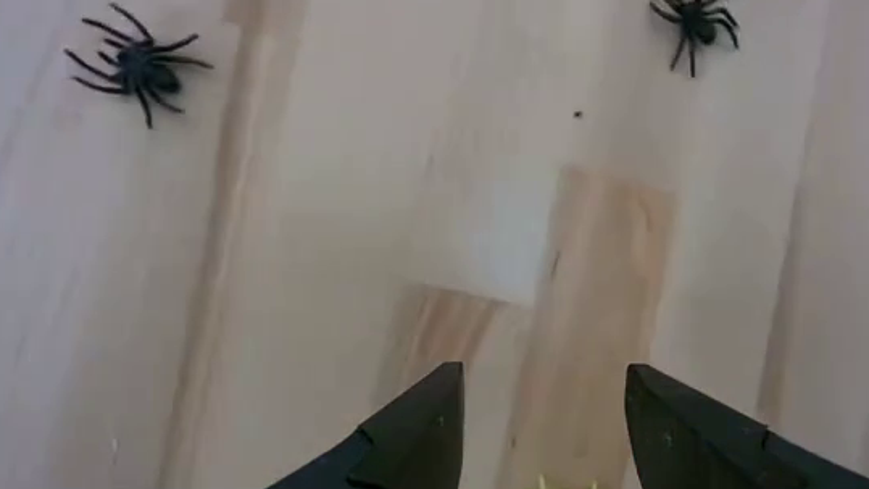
Operator: Before grasping the black spider at 145,79, what lateral and vertical alignment move is needed?
Robot: Go 112 mm to the left and 63 mm up.
Operator: How much does the wrist need to advance for the fingertips to be even with the black spider at 145,79?
Robot: 64 mm or so.
